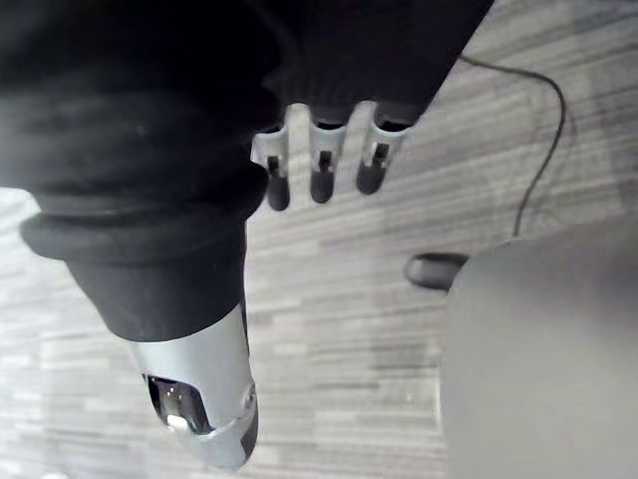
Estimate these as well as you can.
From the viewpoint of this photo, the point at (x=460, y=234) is 572 mm away.
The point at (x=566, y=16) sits 539 mm from the camera.
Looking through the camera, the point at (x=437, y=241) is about 587 mm away.
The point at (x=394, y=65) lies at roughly 67 mm from the camera.
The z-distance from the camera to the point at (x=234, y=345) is 64 mm.
